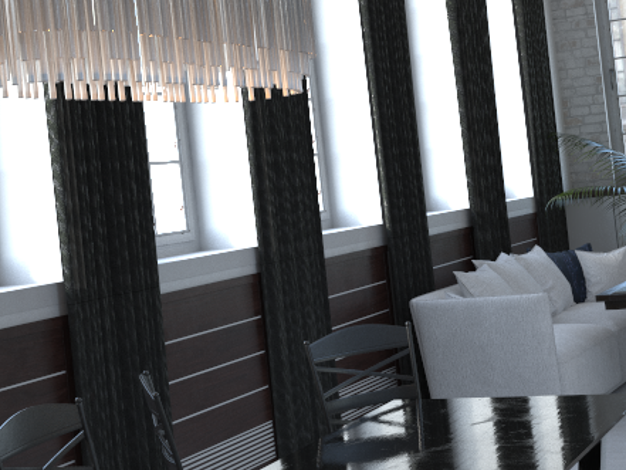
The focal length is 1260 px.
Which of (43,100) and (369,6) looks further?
(369,6)

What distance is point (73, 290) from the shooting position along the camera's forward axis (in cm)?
490

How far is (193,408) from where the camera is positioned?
5.72 meters

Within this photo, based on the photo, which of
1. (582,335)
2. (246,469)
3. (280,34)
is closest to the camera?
(280,34)

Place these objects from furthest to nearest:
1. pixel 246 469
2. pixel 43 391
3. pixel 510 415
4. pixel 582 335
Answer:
pixel 582 335, pixel 246 469, pixel 43 391, pixel 510 415

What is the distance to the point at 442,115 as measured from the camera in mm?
9106

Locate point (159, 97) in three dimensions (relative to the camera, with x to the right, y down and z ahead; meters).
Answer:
(-0.77, -0.69, 6.30)

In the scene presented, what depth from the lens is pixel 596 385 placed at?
7479 mm

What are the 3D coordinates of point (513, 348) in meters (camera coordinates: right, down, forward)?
(1.10, 0.62, 6.96)

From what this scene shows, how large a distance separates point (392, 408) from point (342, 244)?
292 centimetres

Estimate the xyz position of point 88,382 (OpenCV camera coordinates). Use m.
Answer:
(-0.88, 0.58, 4.98)

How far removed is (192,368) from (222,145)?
1.24 m

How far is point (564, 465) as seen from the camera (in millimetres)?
3245

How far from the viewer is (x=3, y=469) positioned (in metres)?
3.30

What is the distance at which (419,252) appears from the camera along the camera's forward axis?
26.1 ft

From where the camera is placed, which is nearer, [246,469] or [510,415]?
[510,415]

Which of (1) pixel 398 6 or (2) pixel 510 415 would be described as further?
(1) pixel 398 6

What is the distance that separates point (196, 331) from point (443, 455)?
8.02 ft

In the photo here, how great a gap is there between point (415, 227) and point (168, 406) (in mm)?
2844

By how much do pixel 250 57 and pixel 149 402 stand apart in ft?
5.18

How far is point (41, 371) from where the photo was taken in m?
4.82

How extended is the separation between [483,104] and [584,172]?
249 cm

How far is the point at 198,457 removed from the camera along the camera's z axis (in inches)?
225
